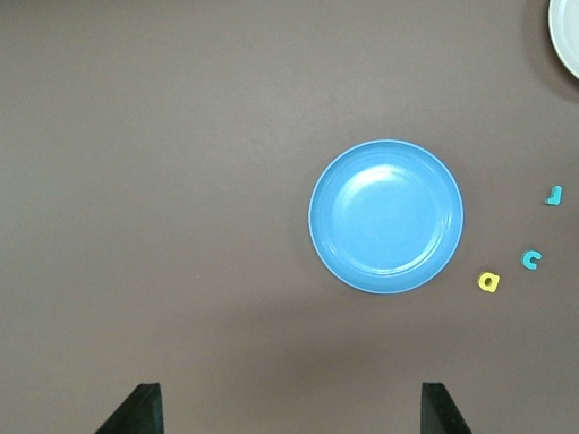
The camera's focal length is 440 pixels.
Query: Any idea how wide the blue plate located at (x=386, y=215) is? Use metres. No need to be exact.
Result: Approx. 0.20 metres.
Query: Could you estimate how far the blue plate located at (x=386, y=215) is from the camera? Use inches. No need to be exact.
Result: Approx. 23 inches.
